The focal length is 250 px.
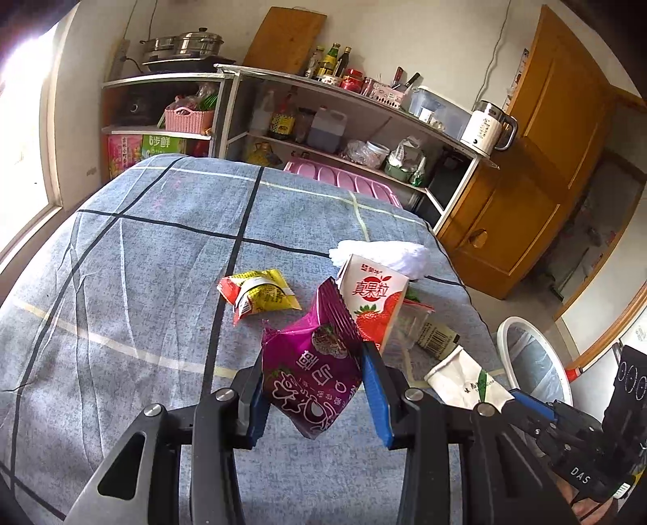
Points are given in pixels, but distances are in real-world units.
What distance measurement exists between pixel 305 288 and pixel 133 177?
0.341 meters

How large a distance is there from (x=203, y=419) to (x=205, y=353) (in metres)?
0.110

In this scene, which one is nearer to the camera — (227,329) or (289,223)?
(227,329)

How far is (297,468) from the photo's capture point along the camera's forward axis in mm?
125

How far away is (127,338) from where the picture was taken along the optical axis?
143mm

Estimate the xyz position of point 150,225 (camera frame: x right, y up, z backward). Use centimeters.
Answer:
(-19.4, 6.5, -22.9)

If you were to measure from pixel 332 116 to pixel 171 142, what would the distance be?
75.1 centimetres

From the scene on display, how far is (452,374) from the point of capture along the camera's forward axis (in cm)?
17.6

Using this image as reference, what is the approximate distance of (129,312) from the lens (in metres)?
0.156

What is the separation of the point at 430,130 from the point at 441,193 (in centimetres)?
40.8

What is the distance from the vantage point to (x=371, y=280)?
7.14 inches

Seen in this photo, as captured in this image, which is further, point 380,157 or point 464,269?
point 464,269

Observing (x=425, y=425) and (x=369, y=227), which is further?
(x=369, y=227)

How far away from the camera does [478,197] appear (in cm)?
102.2

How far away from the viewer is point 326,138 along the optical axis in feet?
3.449

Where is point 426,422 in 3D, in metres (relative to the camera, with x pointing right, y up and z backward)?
(0.033, -0.043, -0.063)

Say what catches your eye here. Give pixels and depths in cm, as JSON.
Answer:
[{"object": "strawberry milk carton", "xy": [374, 301], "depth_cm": 18.1}, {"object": "yellow snack packet", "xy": [259, 293], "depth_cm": 18.6}, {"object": "purple snack wrapper", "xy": [313, 364], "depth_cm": 9.7}]

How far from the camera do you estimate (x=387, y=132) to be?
1133mm
